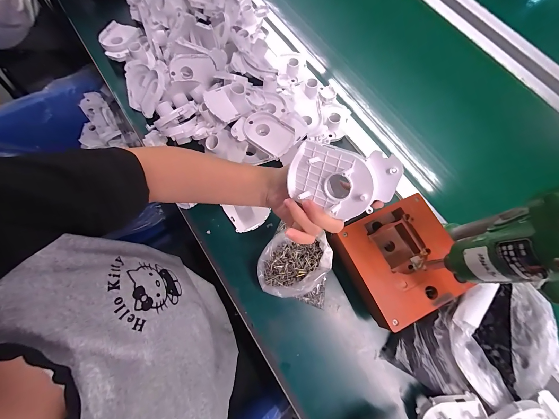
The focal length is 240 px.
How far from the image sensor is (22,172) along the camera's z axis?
0.206m

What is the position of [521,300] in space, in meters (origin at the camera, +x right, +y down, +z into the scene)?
(0.356, 0.134, 0.349)

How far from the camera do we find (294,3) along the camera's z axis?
90.8 cm

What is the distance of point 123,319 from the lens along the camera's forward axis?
240 millimetres

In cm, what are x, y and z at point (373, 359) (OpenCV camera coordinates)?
(14.2, 22.8, 36.0)

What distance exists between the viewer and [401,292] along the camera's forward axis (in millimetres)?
328

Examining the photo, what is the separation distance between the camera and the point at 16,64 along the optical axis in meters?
0.853

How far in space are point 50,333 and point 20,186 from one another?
0.123 m

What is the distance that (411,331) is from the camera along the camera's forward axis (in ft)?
1.148

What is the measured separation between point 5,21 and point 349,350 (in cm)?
128.5

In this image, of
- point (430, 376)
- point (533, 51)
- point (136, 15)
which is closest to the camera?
point (430, 376)

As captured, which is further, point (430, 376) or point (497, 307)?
point (497, 307)

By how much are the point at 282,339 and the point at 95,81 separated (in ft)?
2.617

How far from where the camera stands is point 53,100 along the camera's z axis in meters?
0.651

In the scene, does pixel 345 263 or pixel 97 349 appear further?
pixel 345 263

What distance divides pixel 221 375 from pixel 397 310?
0.250m

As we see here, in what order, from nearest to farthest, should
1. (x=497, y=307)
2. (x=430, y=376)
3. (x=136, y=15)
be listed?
(x=430, y=376) < (x=497, y=307) < (x=136, y=15)

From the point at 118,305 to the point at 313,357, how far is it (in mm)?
279

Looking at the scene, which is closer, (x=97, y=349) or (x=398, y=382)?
(x=97, y=349)

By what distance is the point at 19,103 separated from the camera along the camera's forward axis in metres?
0.620

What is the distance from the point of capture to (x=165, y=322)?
10.84 inches

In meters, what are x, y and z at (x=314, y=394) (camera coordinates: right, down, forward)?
(0.050, 0.268, 0.344)

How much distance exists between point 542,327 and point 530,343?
2.9 cm
